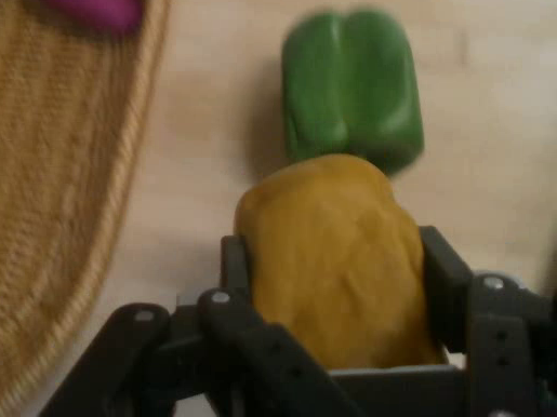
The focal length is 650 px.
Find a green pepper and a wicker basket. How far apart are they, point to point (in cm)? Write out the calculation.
Green pepper: pixel (352, 103), depth ≈ 28.9 cm
Wicker basket: pixel (5, 111), depth ≈ 36.5 cm
Gap across the image ≈ 17.6 cm
Depth gap = 36.5 − 28.9 = 7.6 cm
Total distance = √(gap across the image² + depth gap²) = √(17.6² + 7.6²) = 19.2 cm
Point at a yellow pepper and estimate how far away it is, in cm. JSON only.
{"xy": [334, 246], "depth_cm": 16.4}
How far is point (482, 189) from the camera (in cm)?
32.8
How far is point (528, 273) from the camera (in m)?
0.31
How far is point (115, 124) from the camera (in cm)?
35.6
